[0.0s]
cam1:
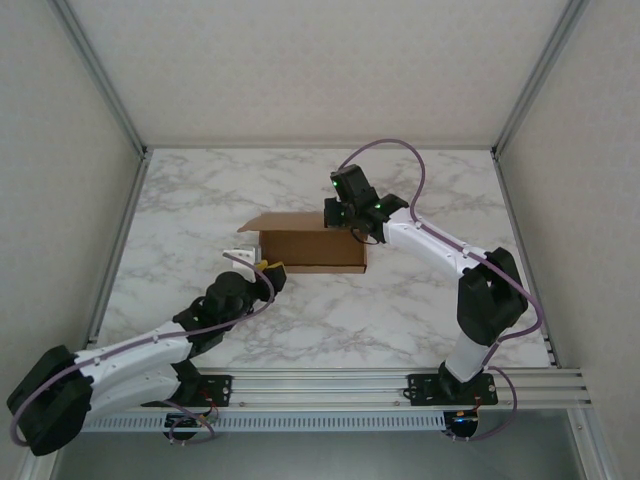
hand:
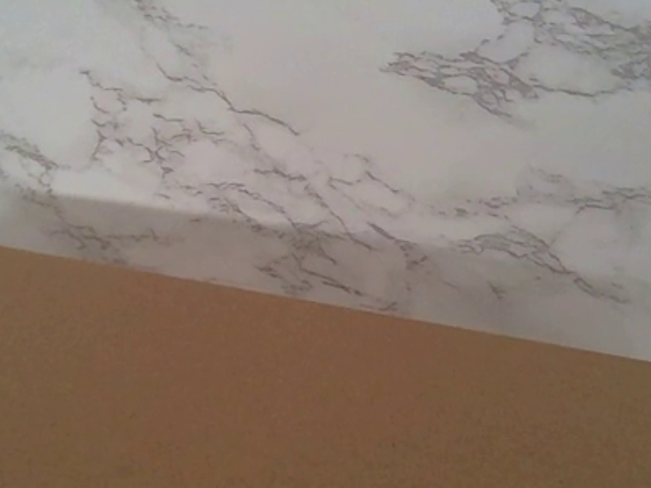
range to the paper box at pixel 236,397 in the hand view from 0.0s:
18.8 centimeters
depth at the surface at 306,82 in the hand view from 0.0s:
30.5 centimeters
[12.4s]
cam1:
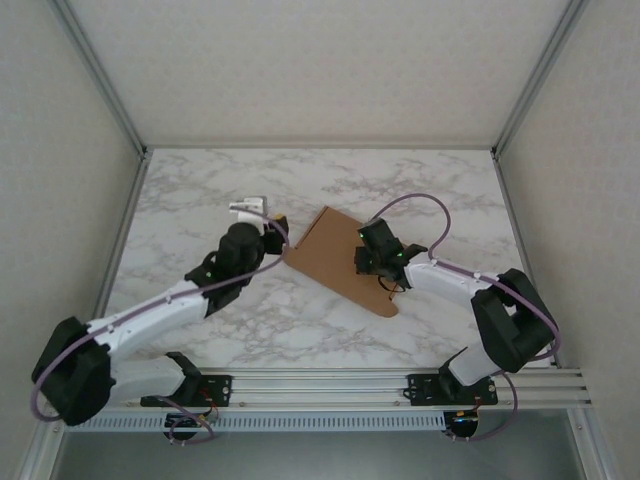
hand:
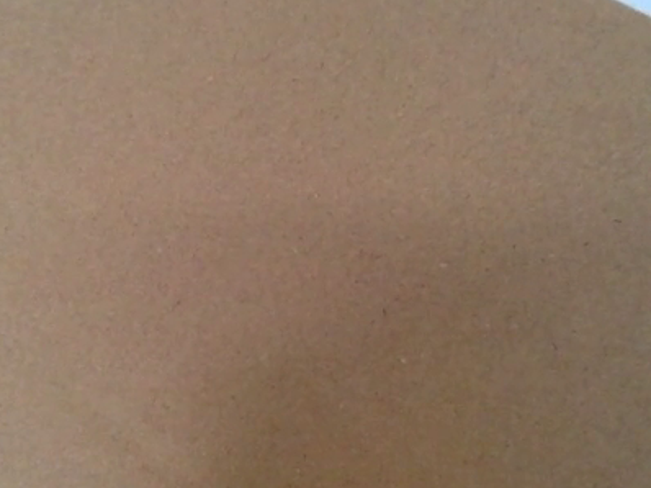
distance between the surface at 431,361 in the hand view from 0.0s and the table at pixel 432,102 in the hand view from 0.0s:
12.8 centimeters
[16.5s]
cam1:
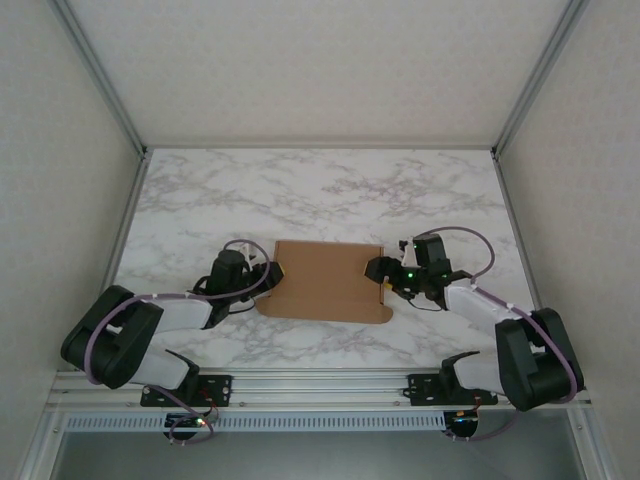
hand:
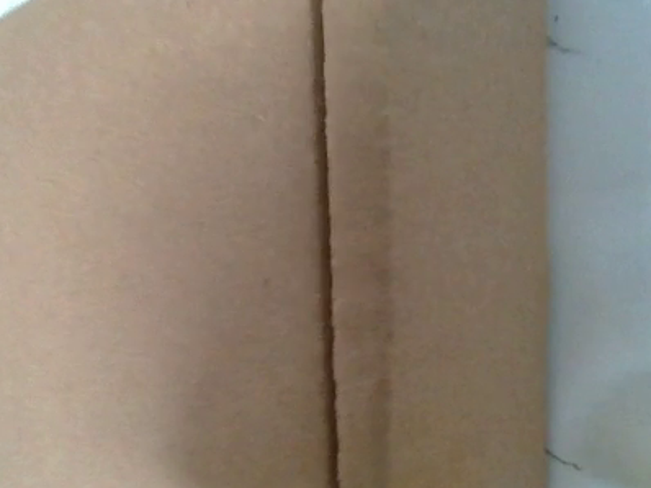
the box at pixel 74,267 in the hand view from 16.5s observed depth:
11.4 centimeters
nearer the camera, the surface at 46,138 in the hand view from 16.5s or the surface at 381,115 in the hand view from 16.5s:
the surface at 381,115 in the hand view from 16.5s
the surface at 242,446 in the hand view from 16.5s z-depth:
8.8 centimeters
